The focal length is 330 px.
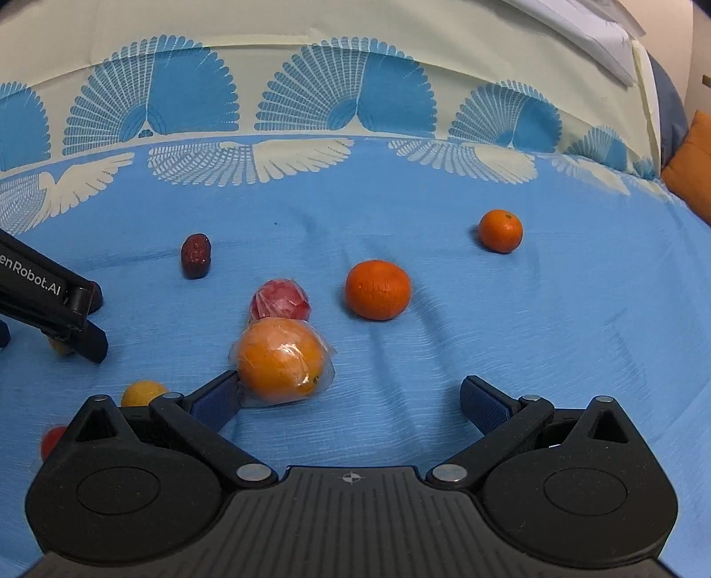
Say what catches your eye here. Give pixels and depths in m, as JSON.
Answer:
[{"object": "wrapped red fruit", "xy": [280, 300], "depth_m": 0.163}]

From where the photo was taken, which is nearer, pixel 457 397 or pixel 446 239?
pixel 457 397

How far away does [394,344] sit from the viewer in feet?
0.558

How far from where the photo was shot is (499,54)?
41.3cm

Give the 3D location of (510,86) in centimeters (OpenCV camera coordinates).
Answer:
(27.4, -37.0, 44.6)

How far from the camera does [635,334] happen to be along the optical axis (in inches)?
7.38

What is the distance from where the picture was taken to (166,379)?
5.60 inches

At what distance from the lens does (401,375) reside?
0.155 m

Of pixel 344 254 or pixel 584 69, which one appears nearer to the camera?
pixel 344 254

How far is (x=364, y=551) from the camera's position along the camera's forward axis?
0.126ft

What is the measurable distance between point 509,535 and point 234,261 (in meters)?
0.214

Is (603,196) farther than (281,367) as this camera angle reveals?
Yes

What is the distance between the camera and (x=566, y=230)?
0.972 ft

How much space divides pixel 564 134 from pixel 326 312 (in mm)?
649

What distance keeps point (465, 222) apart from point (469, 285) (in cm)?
8.9

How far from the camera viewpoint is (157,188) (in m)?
0.296

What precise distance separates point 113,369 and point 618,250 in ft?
1.507

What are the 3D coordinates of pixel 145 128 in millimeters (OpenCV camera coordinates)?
(-289, -234, 348)
